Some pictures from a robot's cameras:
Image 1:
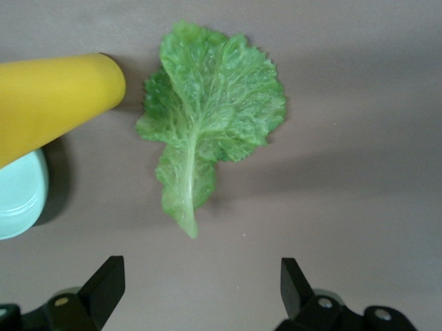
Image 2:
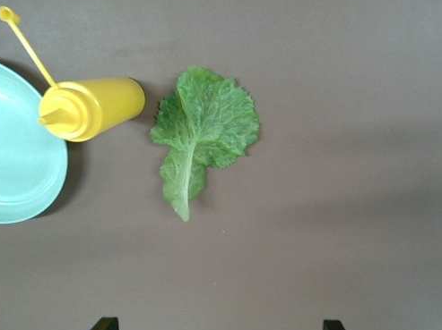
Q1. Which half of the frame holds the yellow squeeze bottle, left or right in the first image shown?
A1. left

